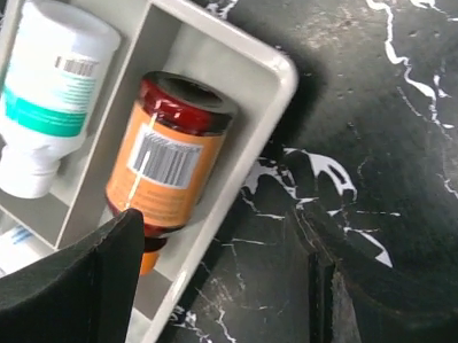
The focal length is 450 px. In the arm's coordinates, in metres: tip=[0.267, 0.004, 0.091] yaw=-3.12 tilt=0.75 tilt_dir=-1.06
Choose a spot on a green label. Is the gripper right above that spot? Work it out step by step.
Green label: pixel (44, 121)
Going straight down, the gripper lands at: (282, 165)
Offset right in the image: about -0.105 m
Offset up in the image: about 0.021 m
Image right, in the arm's axes = (cos(yaw), sin(yaw)) = (cos(-3.12), sin(-3.12)) = (-1.000, -0.022)
Image up, in the arm's axes = (-sin(yaw), cos(yaw)) = (0.022, -1.000)
Move = offset right * image right + offset up * image up = -0.105 * (-1.000, -0.022) + 0.021 * (0.022, -1.000) = (0.105, -0.019) m
Goal = tip + move = (0.267, 0.004) + (0.105, -0.019) = (0.372, -0.015) m
Distance to move = sqrt(0.105^2 + (-0.019)^2) = 0.107 m
Lined up (within 0.02 m)? 0.107 >= 0.02, so no
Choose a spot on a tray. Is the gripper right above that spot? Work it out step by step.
Tray: pixel (169, 34)
Going straight down, the gripper lands at: (282, 165)
Offset right in the image: about -0.054 m
Offset up in the image: about 0.061 m
Image right, in the arm's axes = (cos(yaw), sin(yaw)) = (cos(-3.12), sin(-3.12)) = (-1.000, -0.022)
Image up, in the arm's axes = (-sin(yaw), cos(yaw)) = (0.022, -1.000)
Move = offset right * image right + offset up * image up = -0.054 * (-1.000, -0.022) + 0.061 * (0.022, -1.000) = (0.055, -0.060) m
Goal = tip + move = (0.267, 0.004) + (0.055, -0.060) = (0.322, -0.056) m
Distance to move = sqrt(0.055^2 + (-0.060)^2) = 0.081 m
Lined up (within 0.02 m)? 0.081 >= 0.02, so no
